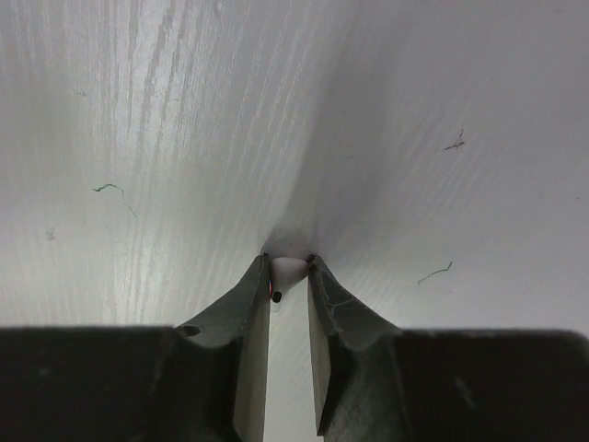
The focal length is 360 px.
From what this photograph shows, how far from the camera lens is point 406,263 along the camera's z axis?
0.500 ft

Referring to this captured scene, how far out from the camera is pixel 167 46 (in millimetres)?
104

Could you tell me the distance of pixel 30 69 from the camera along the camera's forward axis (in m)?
0.109

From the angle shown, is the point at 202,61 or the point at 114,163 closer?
the point at 202,61

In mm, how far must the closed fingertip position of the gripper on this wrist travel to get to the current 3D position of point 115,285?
83

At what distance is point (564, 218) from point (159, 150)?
0.153 meters

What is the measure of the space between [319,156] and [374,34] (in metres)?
0.040

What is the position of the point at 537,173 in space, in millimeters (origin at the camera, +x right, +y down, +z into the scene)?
(86, -17, 126)

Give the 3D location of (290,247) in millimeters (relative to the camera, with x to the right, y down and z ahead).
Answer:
(-2, 10, 148)

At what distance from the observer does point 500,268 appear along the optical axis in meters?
0.153

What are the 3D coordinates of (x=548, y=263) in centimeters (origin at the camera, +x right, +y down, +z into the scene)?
(10.7, 1.8, 15.1)

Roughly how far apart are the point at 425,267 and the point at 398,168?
5.0 cm

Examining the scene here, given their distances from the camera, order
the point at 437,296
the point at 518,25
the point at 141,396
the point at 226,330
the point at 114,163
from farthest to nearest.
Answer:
1. the point at 437,296
2. the point at 114,163
3. the point at 518,25
4. the point at 226,330
5. the point at 141,396

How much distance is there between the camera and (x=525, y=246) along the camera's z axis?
0.145 meters

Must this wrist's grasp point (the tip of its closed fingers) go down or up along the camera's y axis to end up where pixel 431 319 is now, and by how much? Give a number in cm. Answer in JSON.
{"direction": "down", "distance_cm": 3.0}

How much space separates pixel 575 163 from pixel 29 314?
0.245 meters

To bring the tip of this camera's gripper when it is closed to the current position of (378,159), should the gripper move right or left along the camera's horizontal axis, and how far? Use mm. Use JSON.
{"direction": "right", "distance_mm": 31}

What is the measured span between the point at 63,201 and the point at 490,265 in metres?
0.175

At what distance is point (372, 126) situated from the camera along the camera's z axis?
0.385ft

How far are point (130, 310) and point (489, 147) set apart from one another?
0.169 meters

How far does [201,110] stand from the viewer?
0.379 ft

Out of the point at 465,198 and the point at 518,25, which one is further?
the point at 465,198

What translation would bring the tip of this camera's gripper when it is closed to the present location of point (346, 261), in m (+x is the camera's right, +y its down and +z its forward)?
(0.024, 0.000, 0.003)

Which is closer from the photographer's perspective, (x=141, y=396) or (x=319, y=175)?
(x=141, y=396)

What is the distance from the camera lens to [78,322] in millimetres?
180

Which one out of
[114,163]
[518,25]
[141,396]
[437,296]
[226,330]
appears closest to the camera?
[141,396]

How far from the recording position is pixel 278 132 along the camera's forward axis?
0.119 m
